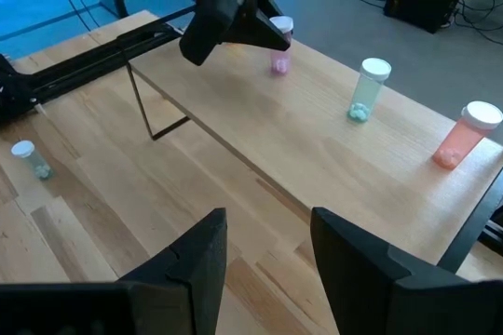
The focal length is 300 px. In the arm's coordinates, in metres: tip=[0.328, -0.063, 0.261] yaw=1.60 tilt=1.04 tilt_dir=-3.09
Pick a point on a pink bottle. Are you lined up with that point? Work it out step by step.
Pink bottle: at (482, 116)
Where the gripper would land, going straight down: below the picture
Error right in the picture ≈ 0.176 m
Error up in the picture ≈ 0.127 m
Picture right, in the arm's axes = (cos(yaw), sin(yaw)) = (cos(1.60), sin(1.60)) = (-0.029, 1.000)
Picture up, in the arm's axes = (-sin(yaw), cos(yaw)) = (-1.000, -0.029)
Move = error right · picture right + error up · picture up = 0.176 · (-0.029, 1.000) + 0.127 · (-1.000, -0.029) = (-0.132, 0.172) m
New position = tip + move = (0.328, -0.063) + (-0.132, 0.172) = (0.196, 0.109) m
Distance to move = √((-0.132)² + 0.172²) = 0.217 m
Lined up (within 0.02 m)? 0.217 ≥ 0.02, so no
